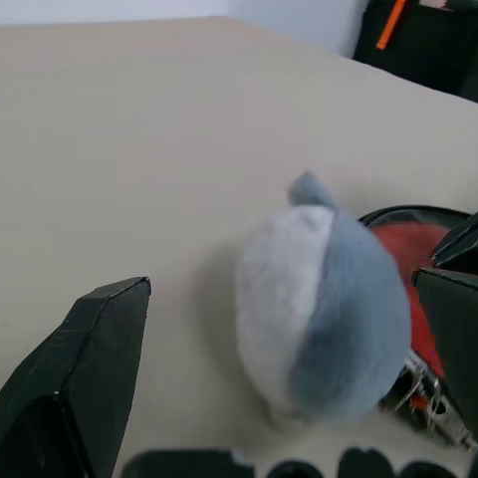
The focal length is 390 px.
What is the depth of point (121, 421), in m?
0.079
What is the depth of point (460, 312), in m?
0.086
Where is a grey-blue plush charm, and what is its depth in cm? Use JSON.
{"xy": [325, 333], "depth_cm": 11.6}
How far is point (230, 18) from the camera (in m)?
0.767
